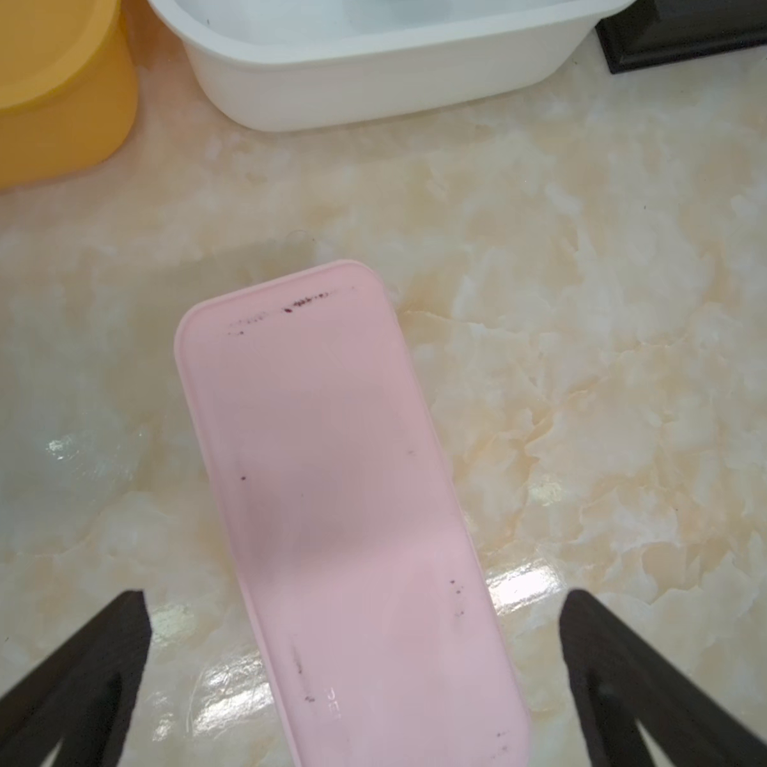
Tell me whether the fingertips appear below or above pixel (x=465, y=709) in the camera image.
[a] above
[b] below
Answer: a
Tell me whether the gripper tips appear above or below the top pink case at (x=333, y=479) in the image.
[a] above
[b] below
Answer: b
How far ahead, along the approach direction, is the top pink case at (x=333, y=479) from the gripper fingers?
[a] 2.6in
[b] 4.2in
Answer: a
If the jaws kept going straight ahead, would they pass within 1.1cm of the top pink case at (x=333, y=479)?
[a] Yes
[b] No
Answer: b
